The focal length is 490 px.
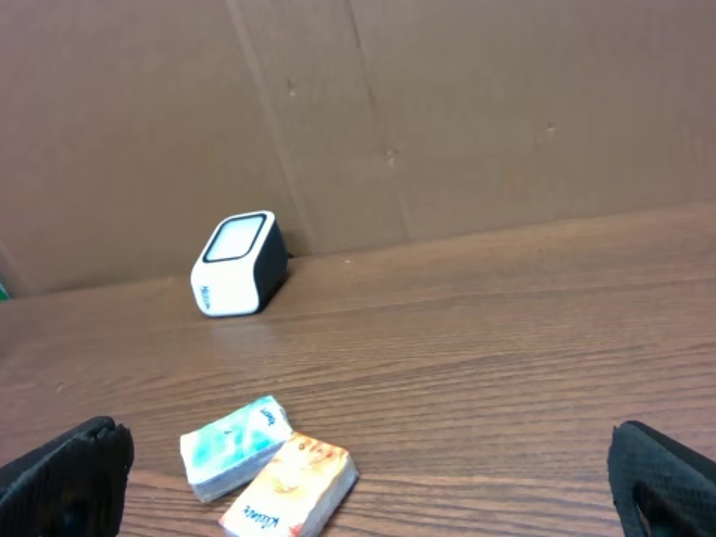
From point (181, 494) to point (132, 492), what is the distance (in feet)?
0.148

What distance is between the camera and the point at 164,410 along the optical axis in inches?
18.05

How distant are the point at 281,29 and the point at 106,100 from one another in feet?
0.952

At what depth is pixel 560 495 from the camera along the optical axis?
0.890 ft

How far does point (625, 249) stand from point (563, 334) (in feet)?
0.519

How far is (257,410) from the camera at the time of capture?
372 millimetres

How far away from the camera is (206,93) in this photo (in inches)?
25.20

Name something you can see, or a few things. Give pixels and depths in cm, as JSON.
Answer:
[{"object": "scanner", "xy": [236, 264], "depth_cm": 57.7}, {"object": "cardboard wall", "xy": [504, 121], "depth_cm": 55.4}]

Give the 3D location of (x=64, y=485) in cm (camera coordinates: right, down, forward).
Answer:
(-4.6, 3.4, 7.7)

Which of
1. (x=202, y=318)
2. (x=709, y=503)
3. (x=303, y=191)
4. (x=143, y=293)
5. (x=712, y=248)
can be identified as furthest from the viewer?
(x=143, y=293)

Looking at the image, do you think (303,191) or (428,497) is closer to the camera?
(428,497)

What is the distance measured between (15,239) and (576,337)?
3.070 feet

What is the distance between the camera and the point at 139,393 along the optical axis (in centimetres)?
50.2

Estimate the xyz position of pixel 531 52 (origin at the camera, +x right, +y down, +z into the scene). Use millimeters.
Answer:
(189, -234, 513)

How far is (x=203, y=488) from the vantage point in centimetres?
32.9

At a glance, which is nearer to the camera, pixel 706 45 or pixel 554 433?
pixel 554 433

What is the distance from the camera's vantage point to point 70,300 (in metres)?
0.834

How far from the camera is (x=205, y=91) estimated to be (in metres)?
0.640
